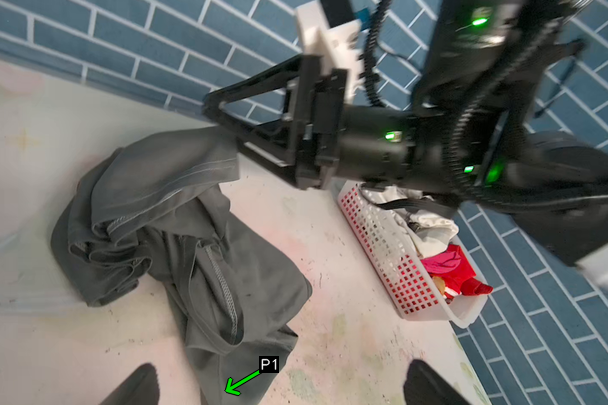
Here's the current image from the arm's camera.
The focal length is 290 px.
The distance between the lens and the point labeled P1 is 31 centimetres.
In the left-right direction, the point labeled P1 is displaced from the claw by 5 centimetres to the left.
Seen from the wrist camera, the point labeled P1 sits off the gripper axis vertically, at 21 centimetres down.
